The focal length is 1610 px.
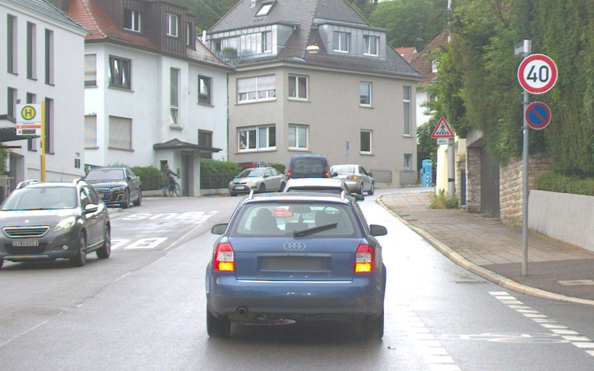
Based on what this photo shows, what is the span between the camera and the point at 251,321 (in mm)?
14651

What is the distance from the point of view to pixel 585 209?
104ft

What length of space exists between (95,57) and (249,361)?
58.8 m

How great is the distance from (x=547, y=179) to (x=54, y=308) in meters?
20.7

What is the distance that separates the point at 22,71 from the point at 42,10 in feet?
11.0

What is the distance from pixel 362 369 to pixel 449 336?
2501 millimetres

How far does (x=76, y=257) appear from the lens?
1133 inches

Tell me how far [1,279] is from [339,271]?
12354 millimetres

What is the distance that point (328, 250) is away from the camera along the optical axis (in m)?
14.4

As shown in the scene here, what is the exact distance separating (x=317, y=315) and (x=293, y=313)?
0.22m

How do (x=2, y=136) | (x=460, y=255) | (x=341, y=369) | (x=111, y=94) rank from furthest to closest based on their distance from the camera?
(x=111, y=94) > (x=2, y=136) > (x=460, y=255) > (x=341, y=369)

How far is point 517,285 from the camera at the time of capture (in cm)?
2351

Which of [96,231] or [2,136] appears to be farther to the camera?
[2,136]

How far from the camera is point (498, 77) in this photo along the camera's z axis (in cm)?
4210

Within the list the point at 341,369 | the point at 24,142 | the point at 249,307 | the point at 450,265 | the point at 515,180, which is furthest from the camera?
the point at 24,142

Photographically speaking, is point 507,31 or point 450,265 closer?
point 450,265

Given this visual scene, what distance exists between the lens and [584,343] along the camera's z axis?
15884mm

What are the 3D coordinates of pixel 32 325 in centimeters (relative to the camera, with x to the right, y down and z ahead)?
(-286, 150, 1736)

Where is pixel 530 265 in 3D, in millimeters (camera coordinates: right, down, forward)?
(3844, 1309, 26343)

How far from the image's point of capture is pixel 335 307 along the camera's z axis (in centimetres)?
1442

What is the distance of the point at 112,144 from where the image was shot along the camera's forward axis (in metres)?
79.6

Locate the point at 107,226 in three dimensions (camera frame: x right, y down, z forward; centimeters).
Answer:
(-349, 74, 2962)

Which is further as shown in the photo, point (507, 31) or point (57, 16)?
point (57, 16)
